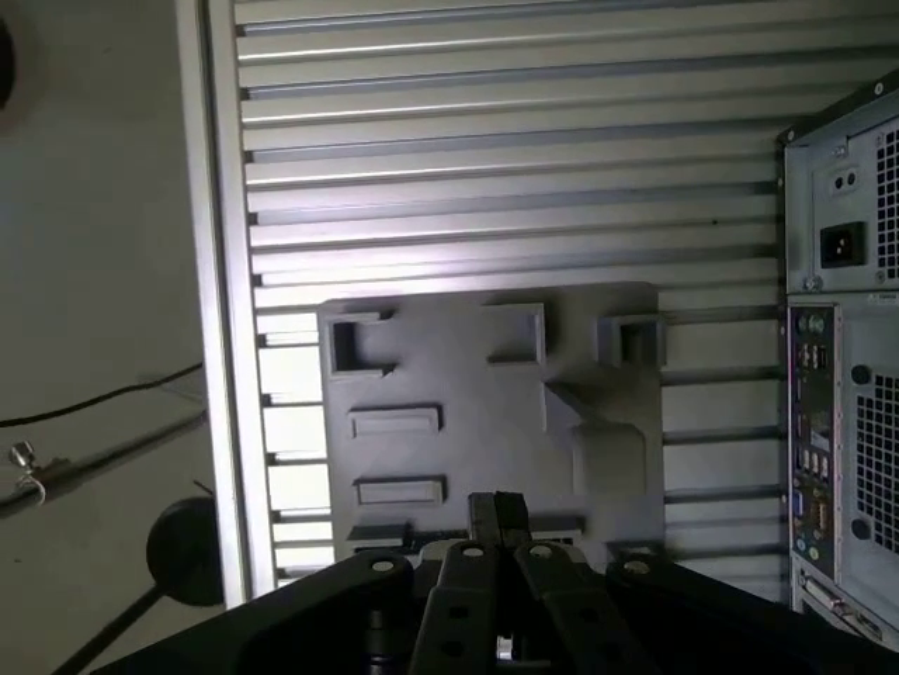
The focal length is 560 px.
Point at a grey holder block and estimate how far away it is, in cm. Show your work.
Location: (379, 421)
Edge pixels: (350, 424), (440, 419)
Size in the image = √((440 − 350)² + (424 − 419)²) = 90 px
Physical size ≈ 5.7 cm
Depth = focal length × physical size / size in the image = 560 × 5.7 / 90 = 35.5 cm
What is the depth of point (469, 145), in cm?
35.2
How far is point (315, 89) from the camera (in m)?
0.352
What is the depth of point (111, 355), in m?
1.174
